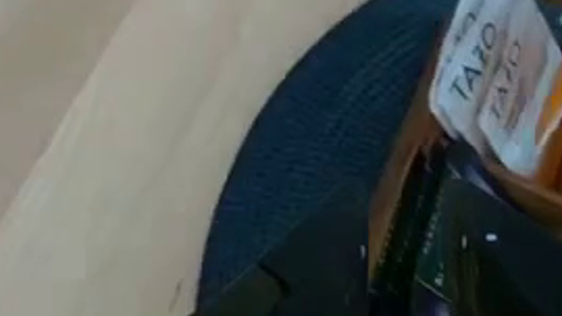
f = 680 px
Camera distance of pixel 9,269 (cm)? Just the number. 27.0
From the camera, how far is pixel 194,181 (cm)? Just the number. 28.8
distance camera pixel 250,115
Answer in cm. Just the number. 29.8
